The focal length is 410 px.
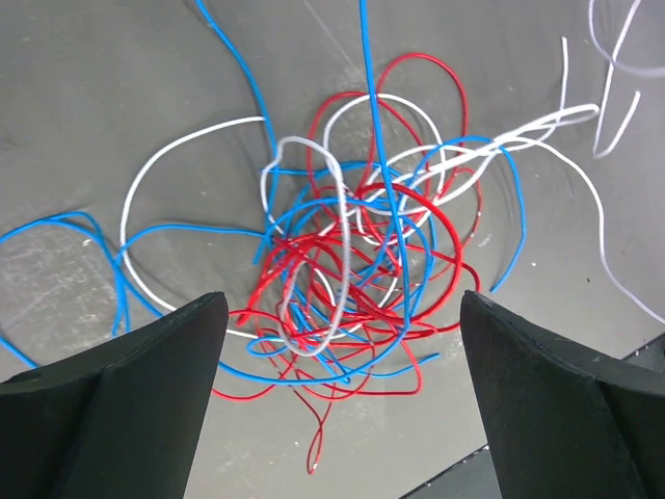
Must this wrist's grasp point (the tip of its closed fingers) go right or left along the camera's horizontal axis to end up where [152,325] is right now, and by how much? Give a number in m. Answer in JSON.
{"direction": "left", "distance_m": 0.050}

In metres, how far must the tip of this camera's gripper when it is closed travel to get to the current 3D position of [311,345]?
0.108

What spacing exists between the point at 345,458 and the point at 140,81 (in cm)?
27.3

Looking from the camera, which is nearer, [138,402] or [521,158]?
[138,402]

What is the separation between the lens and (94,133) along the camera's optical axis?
192 millimetres

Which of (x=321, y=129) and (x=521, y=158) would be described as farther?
(x=521, y=158)

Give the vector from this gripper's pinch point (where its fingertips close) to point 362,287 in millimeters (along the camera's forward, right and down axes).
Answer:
(97, 14, 3)

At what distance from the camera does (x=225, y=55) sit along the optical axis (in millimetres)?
197

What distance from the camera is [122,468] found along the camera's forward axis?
81mm

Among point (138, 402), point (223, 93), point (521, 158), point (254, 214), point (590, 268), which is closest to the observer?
point (138, 402)

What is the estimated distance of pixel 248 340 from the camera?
246mm

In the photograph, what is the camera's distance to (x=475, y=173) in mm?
254

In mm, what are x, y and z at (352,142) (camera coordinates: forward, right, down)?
(227, 8, -60)

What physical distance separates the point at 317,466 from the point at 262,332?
0.388 feet

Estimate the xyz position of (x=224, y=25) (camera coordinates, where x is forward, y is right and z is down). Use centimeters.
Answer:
(19.3, -5.4, -10.8)

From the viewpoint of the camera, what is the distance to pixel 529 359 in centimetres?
9.3

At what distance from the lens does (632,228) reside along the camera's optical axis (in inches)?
11.99

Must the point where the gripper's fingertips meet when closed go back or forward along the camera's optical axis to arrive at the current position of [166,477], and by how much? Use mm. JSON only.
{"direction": "back", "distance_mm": 48}

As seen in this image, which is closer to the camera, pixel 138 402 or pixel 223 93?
pixel 138 402

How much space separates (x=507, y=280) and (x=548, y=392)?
0.216m

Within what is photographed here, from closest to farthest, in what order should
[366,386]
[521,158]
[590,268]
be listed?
[521,158], [366,386], [590,268]

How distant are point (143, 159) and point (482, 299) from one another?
171 mm

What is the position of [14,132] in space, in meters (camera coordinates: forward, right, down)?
(0.183, -0.148, -0.054)

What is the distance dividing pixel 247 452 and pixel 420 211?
19.5 centimetres

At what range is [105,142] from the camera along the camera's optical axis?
0.637ft

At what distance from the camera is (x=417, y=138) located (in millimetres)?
231

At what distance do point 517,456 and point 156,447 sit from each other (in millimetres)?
88
